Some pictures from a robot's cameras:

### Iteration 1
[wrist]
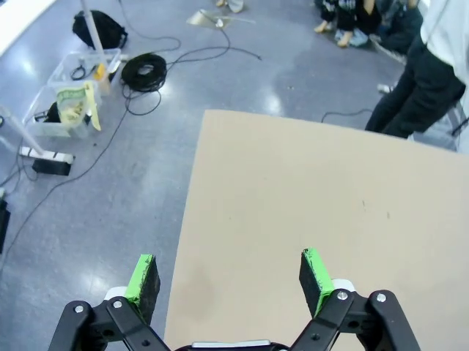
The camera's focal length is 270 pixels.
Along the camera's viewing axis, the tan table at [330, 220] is 1.4 feet out.

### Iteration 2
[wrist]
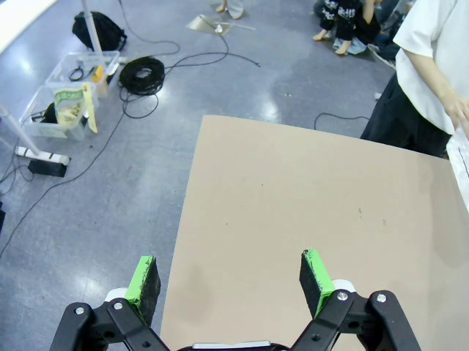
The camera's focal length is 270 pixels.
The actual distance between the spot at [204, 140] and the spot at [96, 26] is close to 6.3 feet.
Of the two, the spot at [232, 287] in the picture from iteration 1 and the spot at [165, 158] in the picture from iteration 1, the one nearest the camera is the spot at [232, 287] in the picture from iteration 1.

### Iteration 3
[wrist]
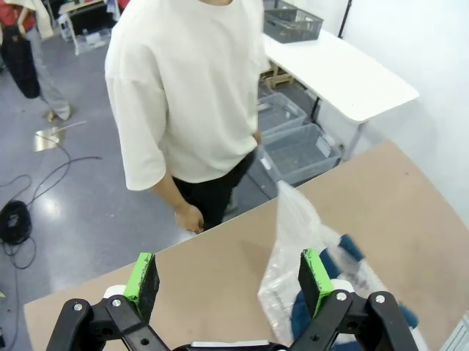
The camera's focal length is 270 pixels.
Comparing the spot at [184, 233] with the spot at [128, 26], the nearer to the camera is the spot at [128, 26].
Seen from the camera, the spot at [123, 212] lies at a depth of 5.2 feet.
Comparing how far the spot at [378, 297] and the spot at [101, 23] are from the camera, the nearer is the spot at [378, 297].
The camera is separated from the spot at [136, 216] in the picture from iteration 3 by 5.2 feet.

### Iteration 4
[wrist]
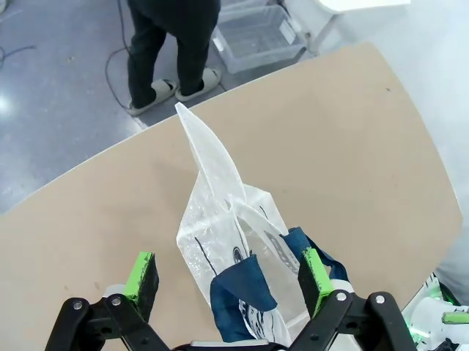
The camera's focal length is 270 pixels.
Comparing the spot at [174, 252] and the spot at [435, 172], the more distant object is the spot at [435, 172].
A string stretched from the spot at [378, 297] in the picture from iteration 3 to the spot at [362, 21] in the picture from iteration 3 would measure 5.9 feet.
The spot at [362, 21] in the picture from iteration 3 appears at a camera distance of 4.4 feet.
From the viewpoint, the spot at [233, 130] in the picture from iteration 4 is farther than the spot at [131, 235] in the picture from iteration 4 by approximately 0.2 feet.
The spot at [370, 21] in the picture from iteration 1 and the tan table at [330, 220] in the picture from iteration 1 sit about 7.7 feet from each other.
